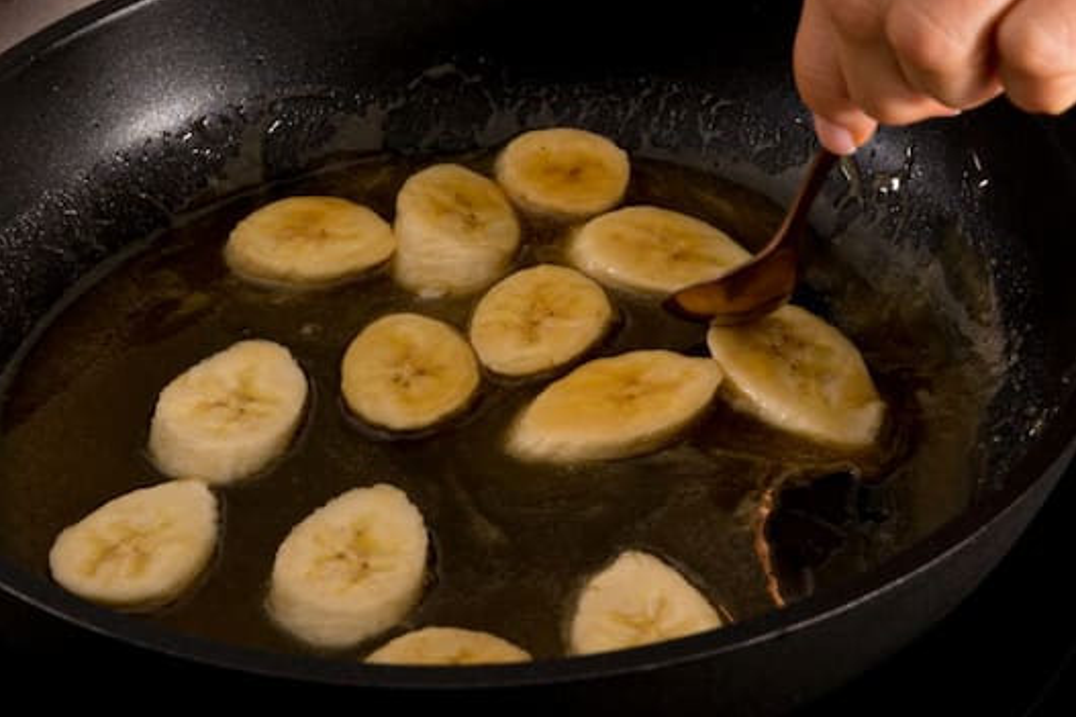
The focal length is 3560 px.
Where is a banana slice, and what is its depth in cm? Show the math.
Location: (615, 409)
Edge pixels: (507, 440), (721, 374)
Span in the image = sqrt((721 - 507)^2 + (440 - 374)^2) = 224 px
Actual span: about 5.4 cm
Distance from the camera = focal length * actual span / span in the image = 3560 * 5.4 / 224 = 85.8 cm
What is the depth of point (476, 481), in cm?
86.4
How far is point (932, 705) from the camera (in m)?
0.781
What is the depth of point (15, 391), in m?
0.897
